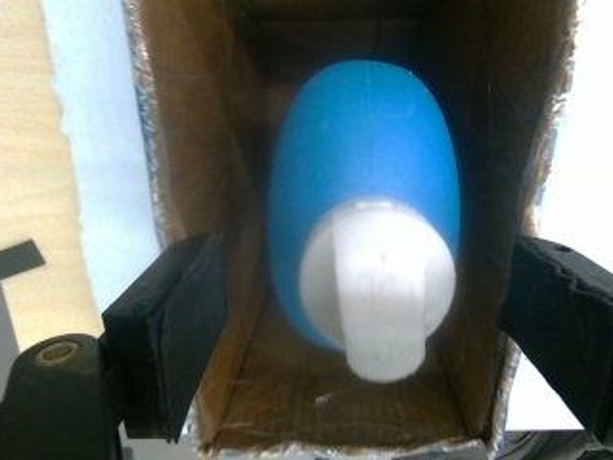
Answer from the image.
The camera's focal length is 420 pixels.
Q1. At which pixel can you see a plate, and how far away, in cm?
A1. no plate visible

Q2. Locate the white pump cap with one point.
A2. x=378, y=288

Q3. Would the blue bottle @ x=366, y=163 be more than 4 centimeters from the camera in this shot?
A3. yep

